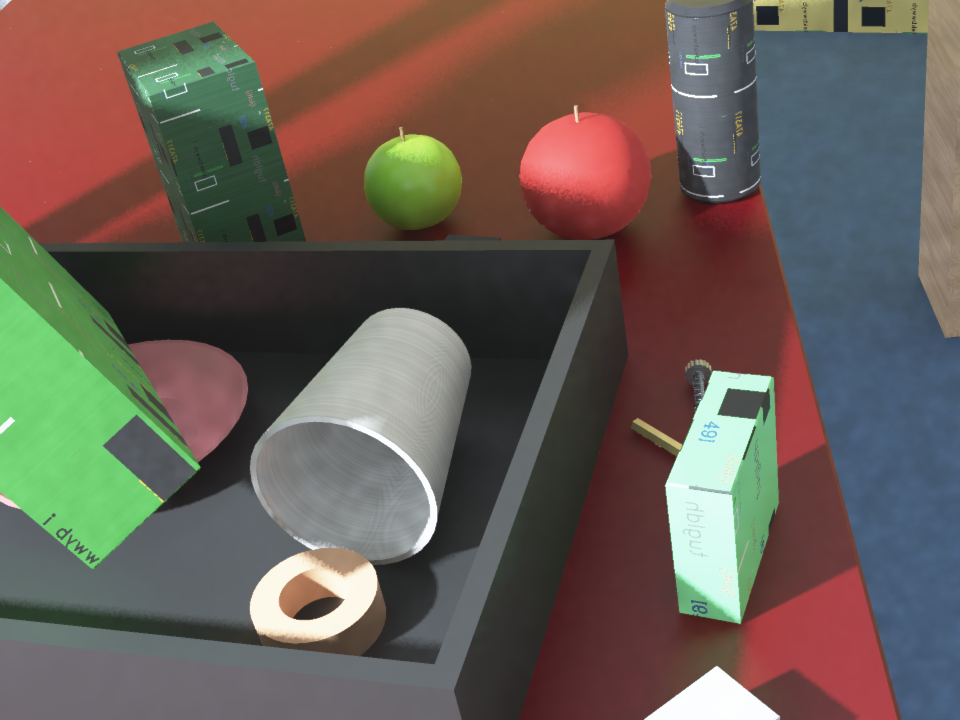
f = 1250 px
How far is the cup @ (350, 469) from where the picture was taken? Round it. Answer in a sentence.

I'd say 63 centimeters.

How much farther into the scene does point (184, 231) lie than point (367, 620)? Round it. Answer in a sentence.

It's 30 centimeters deeper.

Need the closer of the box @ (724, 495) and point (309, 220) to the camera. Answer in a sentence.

It's the box @ (724, 495).

